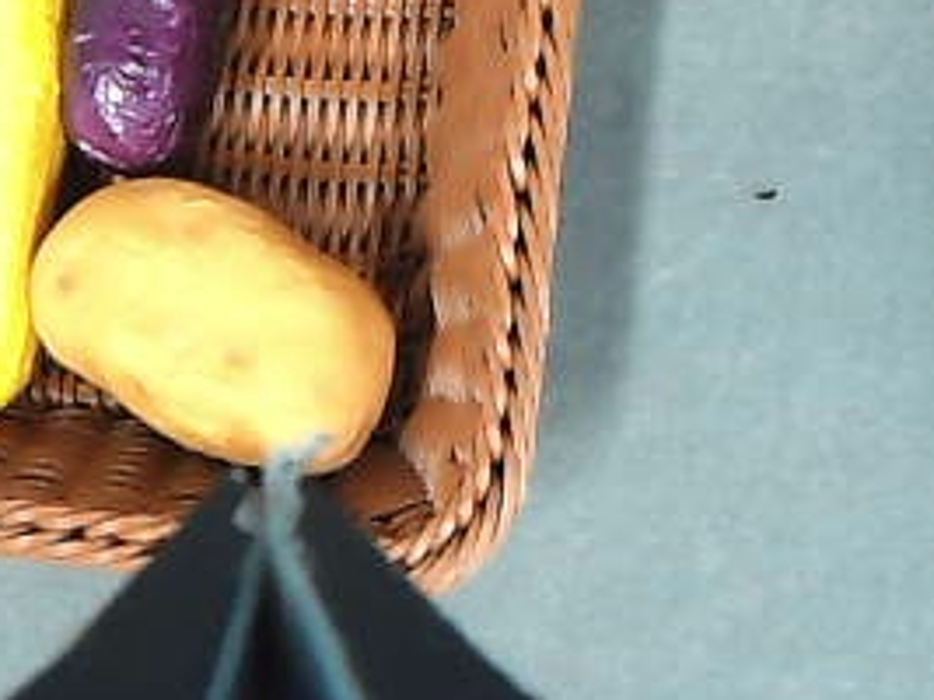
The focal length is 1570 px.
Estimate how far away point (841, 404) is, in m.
0.390
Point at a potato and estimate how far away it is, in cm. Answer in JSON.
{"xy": [176, 292], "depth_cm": 34.9}
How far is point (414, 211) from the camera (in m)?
0.404
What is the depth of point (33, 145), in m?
0.384
